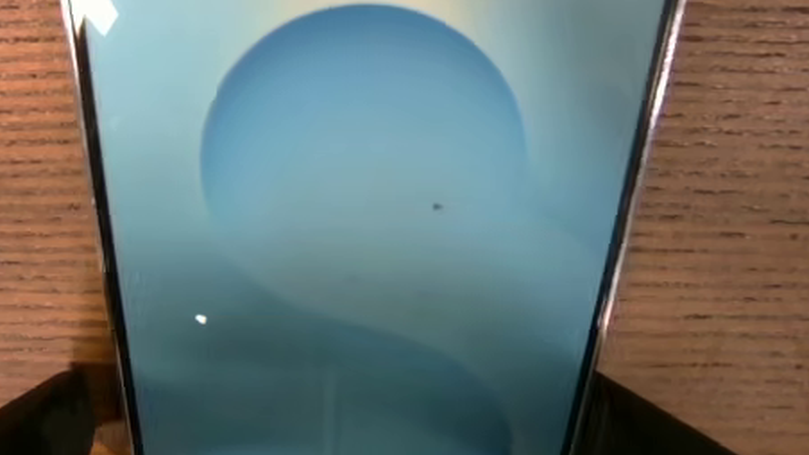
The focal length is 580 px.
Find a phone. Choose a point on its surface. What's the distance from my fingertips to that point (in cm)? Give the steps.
Where the fingertips would meet: at (326, 400), depth: about 9.5 cm
Phone: at (373, 40), depth: about 6.9 cm
Ahead = object depth - fingertip depth = 6.9 - 9.5 = -2.6 cm
Right of the fingertips: about 0.6 cm
Down from the fingertips: about -5.2 cm
Distance = sqrt(ahead^2 + right^2 + down^2) = sqrt((-2.6)^2 + 0.6^2 + (-5.2)^2) = 5.8 cm
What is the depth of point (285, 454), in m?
0.093
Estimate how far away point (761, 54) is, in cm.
7.9
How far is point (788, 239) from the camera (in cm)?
8.9
